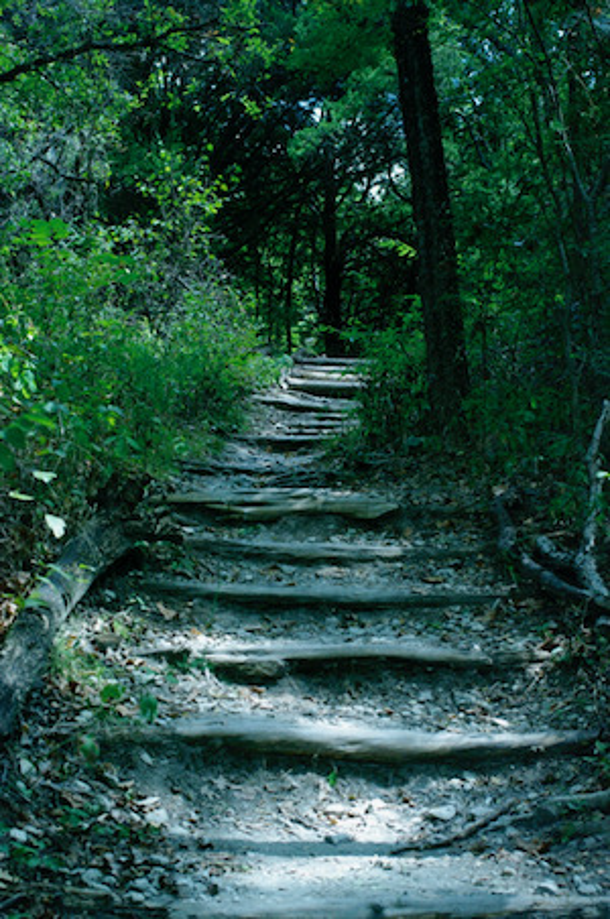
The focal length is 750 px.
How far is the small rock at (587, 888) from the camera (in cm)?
222.3
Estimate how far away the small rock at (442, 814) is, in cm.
276.4
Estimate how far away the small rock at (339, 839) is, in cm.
264.8
